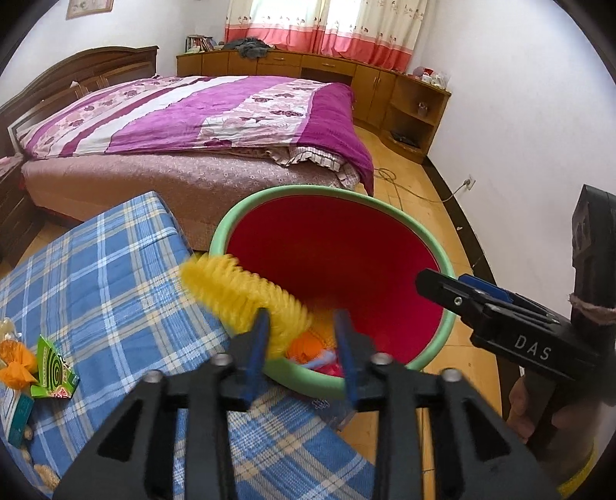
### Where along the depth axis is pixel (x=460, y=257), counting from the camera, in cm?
About 117.2 centimetres

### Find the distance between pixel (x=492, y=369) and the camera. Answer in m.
About 0.712 metres

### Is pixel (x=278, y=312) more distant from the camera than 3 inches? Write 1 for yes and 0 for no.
1

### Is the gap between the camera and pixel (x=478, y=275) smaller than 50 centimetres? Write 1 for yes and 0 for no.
0

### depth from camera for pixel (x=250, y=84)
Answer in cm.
About 121.6 centimetres

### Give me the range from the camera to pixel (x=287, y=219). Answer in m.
About 0.291 metres

